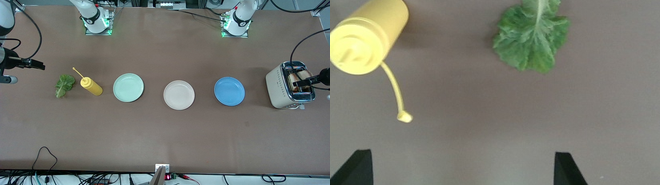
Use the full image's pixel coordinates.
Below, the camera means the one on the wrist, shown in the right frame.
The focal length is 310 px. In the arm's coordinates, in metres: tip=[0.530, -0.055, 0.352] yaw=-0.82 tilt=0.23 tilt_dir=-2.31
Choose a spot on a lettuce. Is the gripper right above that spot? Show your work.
Lettuce: at (532, 28)
Going straight down, the gripper lands at: (472, 8)
Error right in the image: about 0.094 m
Error up in the image: about -0.029 m
Image right, in the arm's axes = (cos(yaw), sin(yaw)) = (cos(-0.82), sin(-0.82)) = (0.682, -0.731)
Image up, in the arm's axes = (-sin(yaw), cos(yaw)) = (0.731, 0.682)
Move = error right * image right + error up * image up = 0.094 * (0.682, -0.731) + (-0.029) * (0.731, 0.682) = (0.043, -0.088) m
Target = tip + move = (0.530, -0.055) + (0.043, -0.088) = (0.573, -0.143) m
Length of the move = sqrt(0.043^2 + (-0.088)^2) = 0.098 m
Lined up (within 0.02 m)? 0.098 >= 0.02, so no
